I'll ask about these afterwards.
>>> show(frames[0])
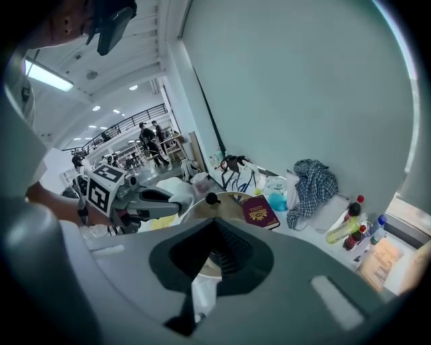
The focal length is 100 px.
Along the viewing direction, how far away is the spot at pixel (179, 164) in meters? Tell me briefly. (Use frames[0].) The spot at pixel (179, 164) sits 2.77 m from the camera.
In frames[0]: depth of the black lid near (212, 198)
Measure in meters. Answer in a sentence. From where the picture was taken, the black lid near (212, 198) is about 0.76 m away.
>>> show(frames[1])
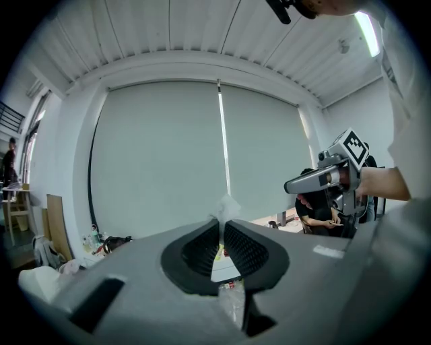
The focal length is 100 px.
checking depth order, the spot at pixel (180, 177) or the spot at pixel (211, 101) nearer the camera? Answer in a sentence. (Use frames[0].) Weighing the spot at pixel (180, 177) against the spot at pixel (211, 101) for camera distance, the nearer is the spot at pixel (211, 101).
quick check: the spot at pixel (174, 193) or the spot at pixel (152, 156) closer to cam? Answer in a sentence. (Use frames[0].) Of the spot at pixel (174, 193) and the spot at pixel (152, 156), the lower depth value goes to the spot at pixel (174, 193).
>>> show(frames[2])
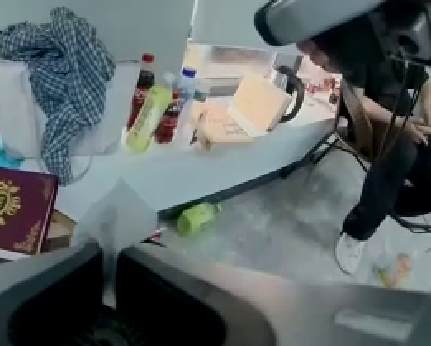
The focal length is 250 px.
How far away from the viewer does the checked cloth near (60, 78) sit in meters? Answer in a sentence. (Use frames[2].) The photo places the checked cloth near (60, 78) at a depth of 0.40 m.
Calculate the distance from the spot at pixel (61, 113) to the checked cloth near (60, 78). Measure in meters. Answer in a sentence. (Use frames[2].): The real-world distance between the spot at pixel (61, 113) and the checked cloth near (60, 78) is approximately 0.08 m.
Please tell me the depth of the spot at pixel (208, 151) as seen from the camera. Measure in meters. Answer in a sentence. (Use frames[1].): Looking through the camera, the spot at pixel (208, 151) is about 1.07 m away.
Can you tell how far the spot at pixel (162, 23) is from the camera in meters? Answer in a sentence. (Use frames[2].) Measured from the camera, the spot at pixel (162, 23) is 0.60 m away.
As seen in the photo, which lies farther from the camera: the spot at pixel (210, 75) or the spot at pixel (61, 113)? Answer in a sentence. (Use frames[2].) Measured from the camera, the farther of the spot at pixel (210, 75) and the spot at pixel (61, 113) is the spot at pixel (210, 75).
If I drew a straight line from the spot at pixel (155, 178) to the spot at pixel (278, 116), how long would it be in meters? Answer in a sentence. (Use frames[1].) The spot at pixel (155, 178) and the spot at pixel (278, 116) are 1.96 m apart.
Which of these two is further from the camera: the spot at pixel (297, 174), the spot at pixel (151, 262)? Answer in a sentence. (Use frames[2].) Of the spot at pixel (297, 174) and the spot at pixel (151, 262), the one farther from the camera is the spot at pixel (297, 174).
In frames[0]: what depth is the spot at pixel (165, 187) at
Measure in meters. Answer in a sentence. From the lens, the spot at pixel (165, 187) is about 1.30 m away.
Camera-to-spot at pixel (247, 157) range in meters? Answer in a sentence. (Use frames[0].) The spot at pixel (247, 157) has a depth from the camera of 1.03 m.
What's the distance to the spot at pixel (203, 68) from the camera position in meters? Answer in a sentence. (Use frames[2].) Relative to the camera, the spot at pixel (203, 68) sits at a depth of 1.15 m.
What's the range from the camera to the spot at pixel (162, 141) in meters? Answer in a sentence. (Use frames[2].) The spot at pixel (162, 141) is at a depth of 0.73 m.
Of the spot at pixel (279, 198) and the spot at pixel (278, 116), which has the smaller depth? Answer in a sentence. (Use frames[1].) The spot at pixel (279, 198) and the spot at pixel (278, 116) differ in depth, and the closer of them is the spot at pixel (279, 198).
